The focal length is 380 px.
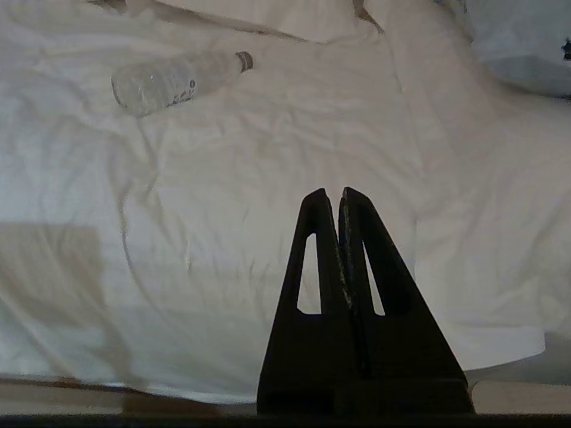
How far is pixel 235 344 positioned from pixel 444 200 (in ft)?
0.83

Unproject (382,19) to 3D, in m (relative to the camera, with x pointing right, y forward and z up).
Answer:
(0.206, 0.796, 0.412)

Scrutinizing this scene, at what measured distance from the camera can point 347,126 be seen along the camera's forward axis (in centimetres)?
49.5

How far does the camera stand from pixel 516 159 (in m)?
0.33

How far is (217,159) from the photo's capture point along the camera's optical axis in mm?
439

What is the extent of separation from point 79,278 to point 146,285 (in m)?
0.07

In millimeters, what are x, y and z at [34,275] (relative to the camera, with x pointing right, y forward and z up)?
(-245, 391, -61)

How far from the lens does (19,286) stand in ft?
1.30

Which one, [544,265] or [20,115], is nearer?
[544,265]

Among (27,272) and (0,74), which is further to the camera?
(0,74)

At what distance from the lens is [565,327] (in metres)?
0.29

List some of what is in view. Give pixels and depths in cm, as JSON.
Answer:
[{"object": "bottle", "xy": [178, 80], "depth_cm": 53.5}]

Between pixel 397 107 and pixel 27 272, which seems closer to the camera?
pixel 27 272

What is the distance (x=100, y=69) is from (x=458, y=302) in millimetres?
604

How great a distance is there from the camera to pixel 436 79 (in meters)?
0.49

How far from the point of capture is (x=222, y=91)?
0.57 m

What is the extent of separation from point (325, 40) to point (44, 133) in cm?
52.8

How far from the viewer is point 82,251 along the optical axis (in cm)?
38.2
